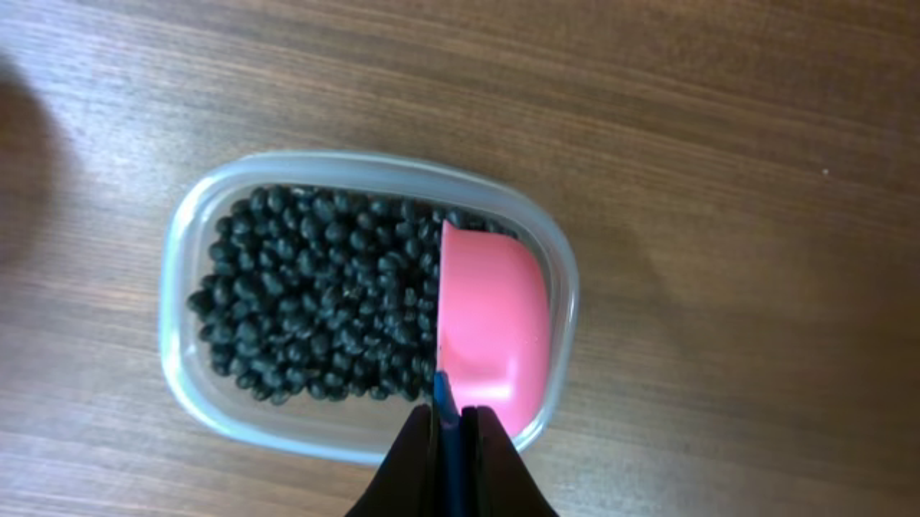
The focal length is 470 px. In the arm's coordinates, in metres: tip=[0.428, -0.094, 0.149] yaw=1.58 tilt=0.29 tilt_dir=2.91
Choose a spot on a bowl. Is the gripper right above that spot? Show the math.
Bowl: pixel (342, 431)
Going straight down, the gripper lands at: (437, 294)
Gap right in the image ≈ -0.040 m
Gap up in the image ≈ -0.053 m
Image right, in the arm's axes = (cos(yaw), sin(yaw)) = (cos(1.58), sin(1.58)) = (-0.009, 1.000)
Image up, in the arm's axes = (-sin(yaw), cos(yaw)) = (-1.000, -0.009)
Move = gap right × image right + gap up × image up = -0.040 × (-0.009, 1.000) + (-0.053) × (-1.000, -0.009) = (0.053, -0.040) m
New position = tip + move = (0.428, -0.094) + (0.053, -0.040) = (0.481, -0.134) m
Length of the move = √(0.053² + (-0.040)²) = 0.066 m
Lined up (within 0.02 m)? 0.066 ≥ 0.02, so no
